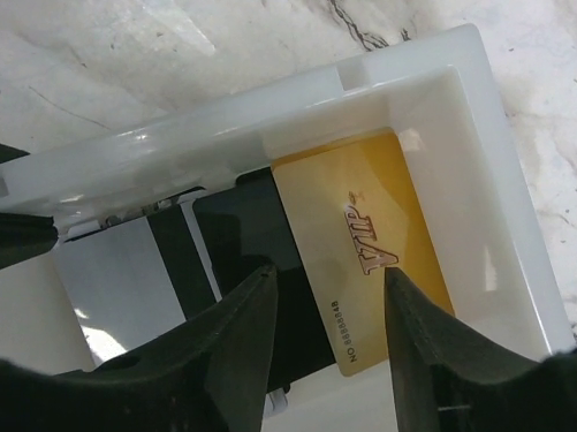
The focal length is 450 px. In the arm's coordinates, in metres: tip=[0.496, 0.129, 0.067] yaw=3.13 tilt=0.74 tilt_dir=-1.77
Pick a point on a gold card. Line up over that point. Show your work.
Gold card: at (347, 191)
Going straight down, the gripper lands at: (320, 258)
Offset right in the image ~ 0.012 m
Offset up in the image ~ 0.025 m
Image right, in the arm's axes = (cos(yaw), sin(yaw)) = (cos(3.13), sin(3.13)) = (-1.000, 0.012)
Image up, in the arm's axes = (-sin(yaw), cos(yaw)) = (-0.012, -1.000)
Move = offset right * image right + offset up * image up = 0.012 * (-1.000, 0.012) + 0.025 * (-0.012, -1.000) = (-0.012, -0.025) m
New position = tip + move = (0.496, 0.129) + (-0.012, -0.025) = (0.484, 0.104) m
Distance to move = sqrt((-0.012)**2 + (-0.025)**2) = 0.028 m
Lined up before the move (within 0.02 m)? 0.028 >= 0.02, so no
